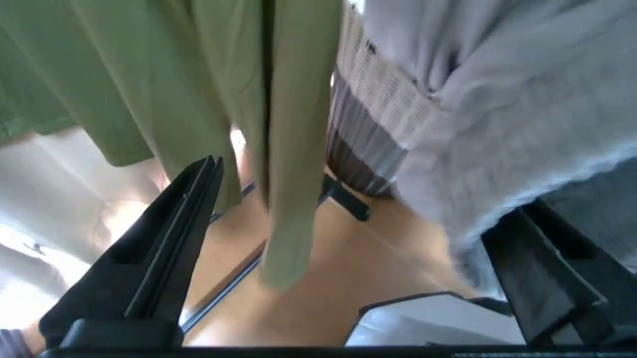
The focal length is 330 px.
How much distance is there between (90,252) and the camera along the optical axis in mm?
687

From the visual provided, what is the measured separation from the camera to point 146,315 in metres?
0.09

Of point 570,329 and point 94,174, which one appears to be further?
point 94,174

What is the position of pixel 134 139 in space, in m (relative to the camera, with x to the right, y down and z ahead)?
(-0.222, -0.047, 0.404)

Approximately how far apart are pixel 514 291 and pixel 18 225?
0.69m

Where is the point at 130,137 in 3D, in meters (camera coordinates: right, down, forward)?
(-0.225, -0.049, 0.400)

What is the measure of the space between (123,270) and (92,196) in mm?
682

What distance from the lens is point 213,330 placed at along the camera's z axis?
0.69 metres

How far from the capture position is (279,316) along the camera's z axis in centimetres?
72.0

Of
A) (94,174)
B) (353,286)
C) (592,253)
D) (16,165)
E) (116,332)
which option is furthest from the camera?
(353,286)

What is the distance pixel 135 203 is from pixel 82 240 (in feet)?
0.40

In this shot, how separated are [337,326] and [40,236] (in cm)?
59.7

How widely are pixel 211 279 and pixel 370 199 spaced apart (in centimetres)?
44.8

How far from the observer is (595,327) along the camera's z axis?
0.09 meters

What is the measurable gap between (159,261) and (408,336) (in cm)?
48.2

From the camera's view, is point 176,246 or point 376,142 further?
point 376,142

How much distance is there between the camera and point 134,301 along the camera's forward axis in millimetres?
88

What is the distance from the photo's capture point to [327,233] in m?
0.83

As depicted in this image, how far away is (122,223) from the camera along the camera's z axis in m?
0.75

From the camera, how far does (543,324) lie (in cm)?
10.0

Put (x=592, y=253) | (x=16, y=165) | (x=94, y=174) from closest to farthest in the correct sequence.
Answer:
(x=592, y=253), (x=16, y=165), (x=94, y=174)

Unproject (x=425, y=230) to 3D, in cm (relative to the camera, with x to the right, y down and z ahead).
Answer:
(29.4, 13.8, 86.1)

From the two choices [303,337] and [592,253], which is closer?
[592,253]
